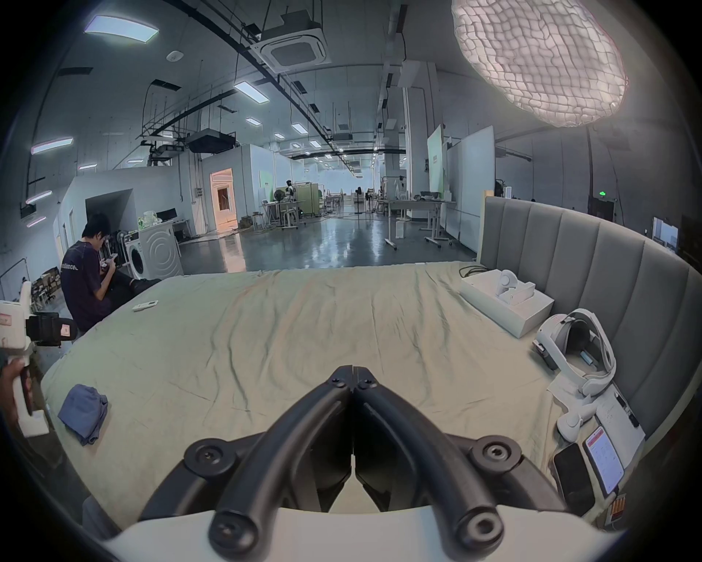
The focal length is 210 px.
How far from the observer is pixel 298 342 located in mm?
509

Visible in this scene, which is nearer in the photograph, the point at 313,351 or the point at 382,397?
the point at 382,397

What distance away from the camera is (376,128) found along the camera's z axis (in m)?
6.144

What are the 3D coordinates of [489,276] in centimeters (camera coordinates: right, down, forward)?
(51.3, -1.9, 66.4)

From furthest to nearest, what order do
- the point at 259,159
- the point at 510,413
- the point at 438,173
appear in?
the point at 259,159 > the point at 438,173 > the point at 510,413

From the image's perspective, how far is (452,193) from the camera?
11.324ft

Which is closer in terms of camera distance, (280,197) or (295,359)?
(295,359)

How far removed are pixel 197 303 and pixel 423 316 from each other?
2.845 feet

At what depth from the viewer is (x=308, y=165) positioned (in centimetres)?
639.1

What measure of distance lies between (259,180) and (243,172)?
68.6 centimetres

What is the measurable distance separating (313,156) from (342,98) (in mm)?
2354

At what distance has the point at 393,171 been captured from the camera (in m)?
6.331

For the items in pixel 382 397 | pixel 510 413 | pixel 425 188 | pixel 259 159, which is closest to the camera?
pixel 382 397

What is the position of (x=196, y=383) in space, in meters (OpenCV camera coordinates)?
(-0.351, 0.234, 0.352)

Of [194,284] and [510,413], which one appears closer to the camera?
[510,413]

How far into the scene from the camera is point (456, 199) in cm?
329.6

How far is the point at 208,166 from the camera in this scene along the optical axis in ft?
18.755

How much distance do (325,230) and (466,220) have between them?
318.9cm

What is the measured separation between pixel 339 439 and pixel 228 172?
27.544 feet

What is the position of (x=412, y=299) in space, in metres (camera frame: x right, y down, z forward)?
(0.209, 0.063, 0.685)

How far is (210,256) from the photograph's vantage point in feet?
12.335

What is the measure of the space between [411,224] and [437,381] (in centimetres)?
529.0

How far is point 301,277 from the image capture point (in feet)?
2.992
